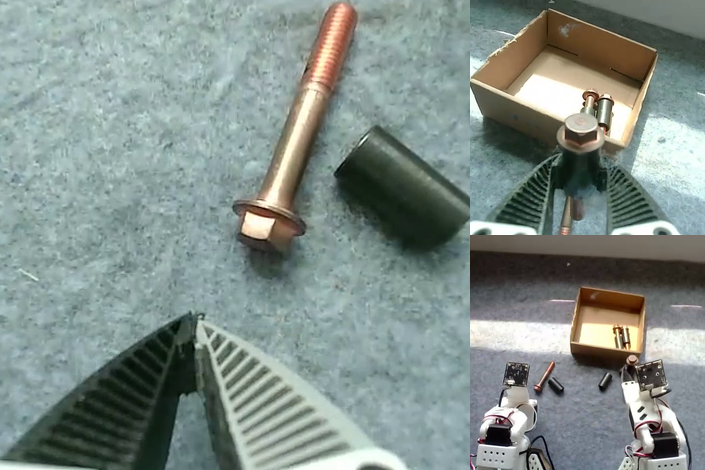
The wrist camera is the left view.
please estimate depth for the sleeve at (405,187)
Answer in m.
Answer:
It's about 0.13 metres away.
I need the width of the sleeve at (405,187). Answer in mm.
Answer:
Just about 19 millimetres.
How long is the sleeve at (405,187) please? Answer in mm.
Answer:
It comes to about 34 millimetres.
